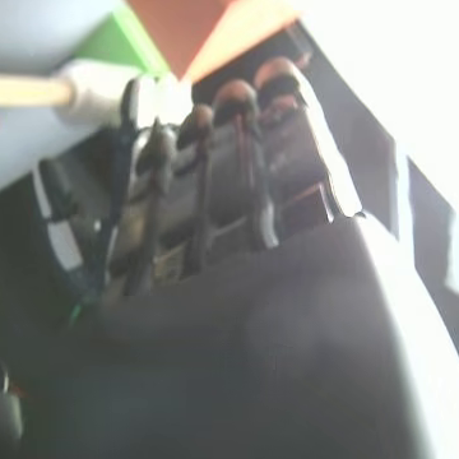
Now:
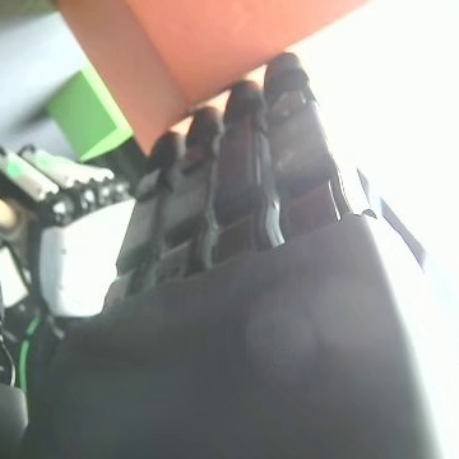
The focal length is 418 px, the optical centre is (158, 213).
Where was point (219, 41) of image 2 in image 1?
out of view
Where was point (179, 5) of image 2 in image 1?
out of view
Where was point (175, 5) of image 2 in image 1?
out of view
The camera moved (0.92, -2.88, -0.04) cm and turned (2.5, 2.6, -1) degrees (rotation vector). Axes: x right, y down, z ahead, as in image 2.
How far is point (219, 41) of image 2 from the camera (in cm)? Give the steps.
In image 1: out of view, so can't triangulate
Depth ≈ 16.4 cm
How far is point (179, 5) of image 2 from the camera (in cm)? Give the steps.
In image 1: out of view, so can't triangulate
Depth ≈ 16.4 cm
